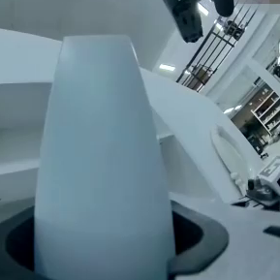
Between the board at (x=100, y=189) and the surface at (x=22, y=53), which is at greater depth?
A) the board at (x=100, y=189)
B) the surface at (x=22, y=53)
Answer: B)
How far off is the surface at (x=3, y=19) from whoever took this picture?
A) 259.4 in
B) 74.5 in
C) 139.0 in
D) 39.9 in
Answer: B)
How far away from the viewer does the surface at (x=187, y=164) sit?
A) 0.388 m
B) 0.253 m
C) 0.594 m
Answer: C)
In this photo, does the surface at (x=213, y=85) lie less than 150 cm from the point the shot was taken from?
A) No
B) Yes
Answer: A)
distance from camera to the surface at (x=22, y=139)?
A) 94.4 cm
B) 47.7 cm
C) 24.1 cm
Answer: B)
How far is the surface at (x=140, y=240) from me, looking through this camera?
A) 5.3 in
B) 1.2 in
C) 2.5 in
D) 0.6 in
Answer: C)
